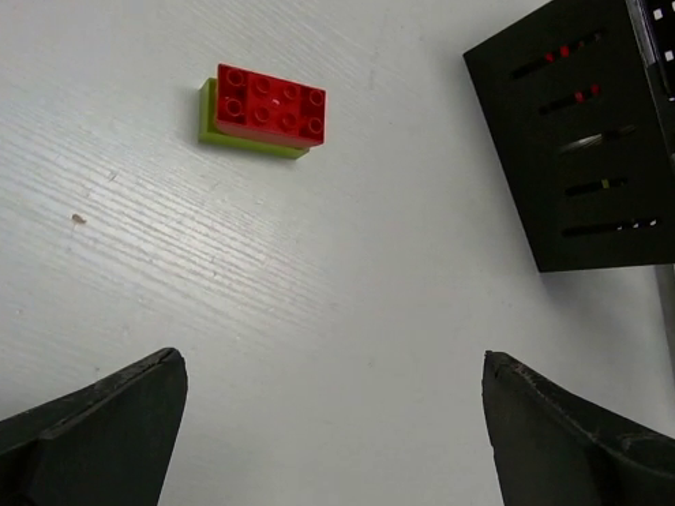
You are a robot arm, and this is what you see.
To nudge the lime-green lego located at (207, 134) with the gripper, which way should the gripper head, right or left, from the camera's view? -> Left.
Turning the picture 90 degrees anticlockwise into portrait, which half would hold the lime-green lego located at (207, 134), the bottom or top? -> Bottom.
